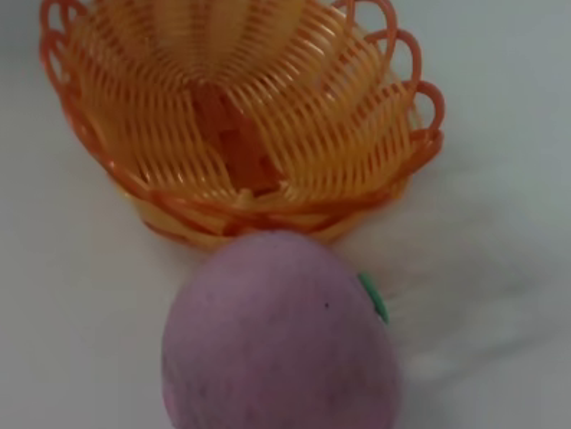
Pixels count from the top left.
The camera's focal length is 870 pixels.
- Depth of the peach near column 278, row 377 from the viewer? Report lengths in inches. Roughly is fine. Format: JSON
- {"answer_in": 8}
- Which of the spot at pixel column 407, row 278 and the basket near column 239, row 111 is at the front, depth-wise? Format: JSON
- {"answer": "spot at pixel column 407, row 278"}
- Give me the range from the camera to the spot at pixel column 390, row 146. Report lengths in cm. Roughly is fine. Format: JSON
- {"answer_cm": 29}
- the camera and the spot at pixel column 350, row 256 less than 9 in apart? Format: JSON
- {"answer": false}
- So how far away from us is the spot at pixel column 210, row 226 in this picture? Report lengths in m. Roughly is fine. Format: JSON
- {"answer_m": 0.24}
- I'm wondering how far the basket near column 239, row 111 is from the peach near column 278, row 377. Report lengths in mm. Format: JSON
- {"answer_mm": 144}
